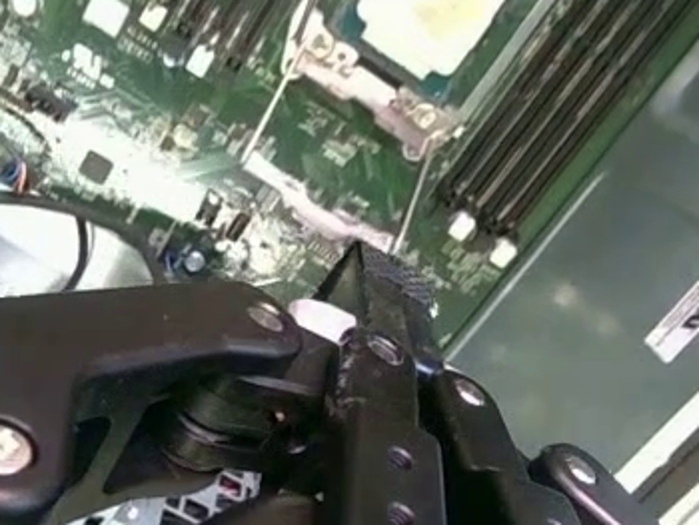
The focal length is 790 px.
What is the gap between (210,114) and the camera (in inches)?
12.13

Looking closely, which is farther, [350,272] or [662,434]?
[662,434]

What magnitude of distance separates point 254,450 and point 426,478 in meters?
0.030

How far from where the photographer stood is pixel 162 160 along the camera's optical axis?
0.313 m

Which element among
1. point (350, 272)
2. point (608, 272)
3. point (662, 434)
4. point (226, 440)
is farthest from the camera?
point (608, 272)

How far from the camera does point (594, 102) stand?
313 mm

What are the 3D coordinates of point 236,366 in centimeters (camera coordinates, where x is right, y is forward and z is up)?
(-1.6, 10.9, -1.4)

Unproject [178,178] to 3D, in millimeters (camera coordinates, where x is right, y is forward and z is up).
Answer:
(-68, 316, 33)

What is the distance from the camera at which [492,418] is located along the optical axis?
134 mm

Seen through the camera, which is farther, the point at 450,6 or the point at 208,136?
the point at 208,136

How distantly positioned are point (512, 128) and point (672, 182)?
6.6cm

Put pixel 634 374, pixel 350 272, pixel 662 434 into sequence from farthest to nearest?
pixel 634 374 > pixel 662 434 > pixel 350 272

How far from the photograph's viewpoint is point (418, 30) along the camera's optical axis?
11.53 inches

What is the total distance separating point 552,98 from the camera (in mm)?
310

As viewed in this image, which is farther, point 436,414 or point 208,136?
point 208,136

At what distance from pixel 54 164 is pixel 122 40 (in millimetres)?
56

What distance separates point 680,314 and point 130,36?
0.212m

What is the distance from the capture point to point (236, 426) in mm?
111

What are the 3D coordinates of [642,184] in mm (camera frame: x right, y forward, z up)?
(104, 288, 27)

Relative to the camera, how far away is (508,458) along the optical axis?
117 mm

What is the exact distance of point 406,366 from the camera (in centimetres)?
13.1

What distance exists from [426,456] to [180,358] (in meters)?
0.033

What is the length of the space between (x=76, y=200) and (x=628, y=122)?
22.0 cm
